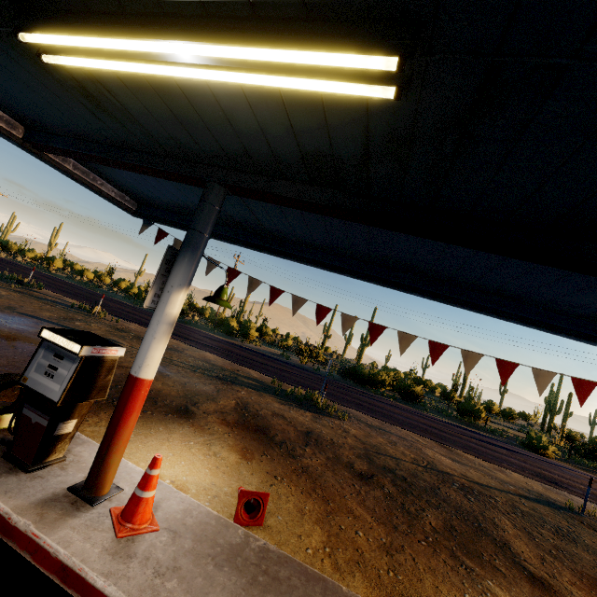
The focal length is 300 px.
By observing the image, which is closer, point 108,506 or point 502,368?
point 108,506

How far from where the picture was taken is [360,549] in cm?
428

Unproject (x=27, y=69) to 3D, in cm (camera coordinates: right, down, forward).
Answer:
(-281, -237, 309)

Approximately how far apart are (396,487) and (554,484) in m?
9.02

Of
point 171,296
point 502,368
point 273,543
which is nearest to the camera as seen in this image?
point 171,296

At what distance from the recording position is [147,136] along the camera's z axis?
11.9 ft

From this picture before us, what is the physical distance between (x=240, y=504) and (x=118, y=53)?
4.95 m

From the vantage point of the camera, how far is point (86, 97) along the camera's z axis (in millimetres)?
3232

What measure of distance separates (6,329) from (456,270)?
454 inches

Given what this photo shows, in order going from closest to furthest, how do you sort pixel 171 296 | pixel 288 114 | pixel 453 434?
pixel 288 114 < pixel 171 296 < pixel 453 434

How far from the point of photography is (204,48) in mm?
1820

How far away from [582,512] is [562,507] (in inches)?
25.2

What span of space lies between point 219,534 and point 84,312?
15.3 m

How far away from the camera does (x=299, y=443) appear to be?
23.9ft

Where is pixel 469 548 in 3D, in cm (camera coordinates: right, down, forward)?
(299, 438, 522)

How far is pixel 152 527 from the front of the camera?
3.16m

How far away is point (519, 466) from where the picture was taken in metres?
12.3

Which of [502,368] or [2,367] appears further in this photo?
[2,367]

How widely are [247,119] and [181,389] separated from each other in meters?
7.64

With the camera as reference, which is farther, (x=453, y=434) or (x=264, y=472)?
(x=453, y=434)

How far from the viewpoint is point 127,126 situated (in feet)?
11.6

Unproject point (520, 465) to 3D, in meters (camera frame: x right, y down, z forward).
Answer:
(9.35, 7.04, 12.55)

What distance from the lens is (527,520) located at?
7.11m
